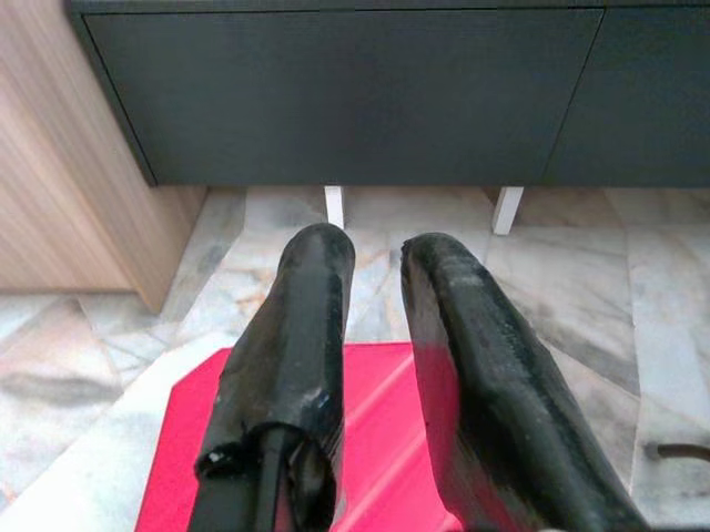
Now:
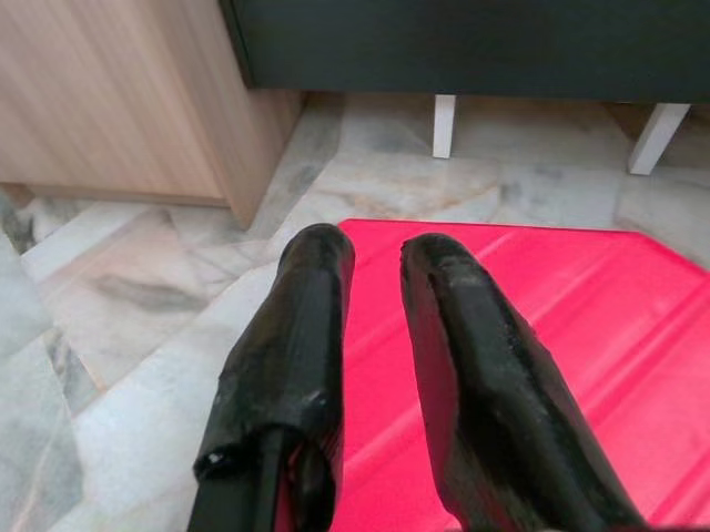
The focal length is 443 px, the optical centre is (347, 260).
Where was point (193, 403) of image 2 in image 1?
[112, 496]
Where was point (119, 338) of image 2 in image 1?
[29, 439]
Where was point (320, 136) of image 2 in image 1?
[225, 215]
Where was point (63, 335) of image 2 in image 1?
out of view
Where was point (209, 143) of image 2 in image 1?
[114, 244]
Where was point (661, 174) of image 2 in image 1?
[517, 233]
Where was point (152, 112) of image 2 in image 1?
[55, 221]
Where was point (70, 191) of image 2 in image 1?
out of view
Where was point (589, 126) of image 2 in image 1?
[460, 193]
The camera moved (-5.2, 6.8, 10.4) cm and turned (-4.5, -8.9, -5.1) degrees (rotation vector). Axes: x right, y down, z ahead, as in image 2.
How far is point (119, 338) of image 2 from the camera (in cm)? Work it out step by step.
Same point in image 1: (29, 439)
Lens distortion: small
Corrected for the turn = (29, 439) rotated by (4.5, 8.9, 5.1) degrees = (118, 363)
Parallax in y = 363 − 338 = 25 px
Pixels from centre = 363 − 260 = 103 px
Depth = (focal length × move down − pixels from centre × move ahead) ÷ parallax = (443 × 6.8 − 103 × 10.4) ÷ 25 = (3012.4 − 1071.2) ÷ 25 = 1941.2 ÷ 25 = 77.6 cm
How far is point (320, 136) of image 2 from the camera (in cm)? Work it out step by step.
Same point in image 1: (225, 215)
Lens distortion: small
Corrected for the turn = (225, 215) rotated by (4.5, 8.9, 5.1) degrees = (301, 174)
Parallax in y = 174 − 136 = 38 px
Pixels from centre = 174 − 260 = -86 px
Depth = (focal length × move down − pixels from centre × move ahead) ÷ parallax = (443 × 6.8 − (-86) × 10.4) ÷ 38 = (3012.4 − (-894.4)) ÷ 38 = 3906.8 ÷ 38 = 102.8 cm
